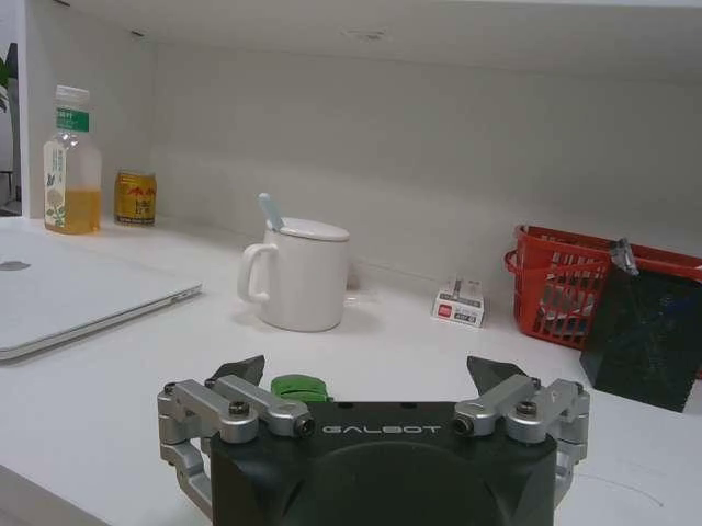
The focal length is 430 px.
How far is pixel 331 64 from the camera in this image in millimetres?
691

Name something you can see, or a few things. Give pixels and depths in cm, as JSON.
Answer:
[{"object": "green toy", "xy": [302, 386], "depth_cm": 28.0}, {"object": "laptop", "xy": [77, 301], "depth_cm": 36.1}]

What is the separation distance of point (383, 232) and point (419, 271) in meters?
0.087

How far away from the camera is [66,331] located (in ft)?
1.023

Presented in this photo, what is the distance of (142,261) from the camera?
1.775 feet

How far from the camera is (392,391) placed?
0.328m

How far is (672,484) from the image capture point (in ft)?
0.888

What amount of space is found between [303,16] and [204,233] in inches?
15.65

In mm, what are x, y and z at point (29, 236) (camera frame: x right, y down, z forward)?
(-392, -37, 523)

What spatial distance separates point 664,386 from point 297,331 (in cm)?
32.7

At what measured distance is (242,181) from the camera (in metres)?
0.789

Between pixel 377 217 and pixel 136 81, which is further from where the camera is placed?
pixel 136 81

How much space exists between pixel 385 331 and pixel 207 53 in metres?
0.626

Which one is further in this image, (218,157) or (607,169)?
(218,157)

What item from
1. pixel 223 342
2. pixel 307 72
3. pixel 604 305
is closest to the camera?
pixel 223 342

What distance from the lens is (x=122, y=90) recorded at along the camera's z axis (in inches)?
29.95

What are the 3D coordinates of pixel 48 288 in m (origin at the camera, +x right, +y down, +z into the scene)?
(-0.267, 0.020, 0.380)

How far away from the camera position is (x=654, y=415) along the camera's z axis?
0.357 meters
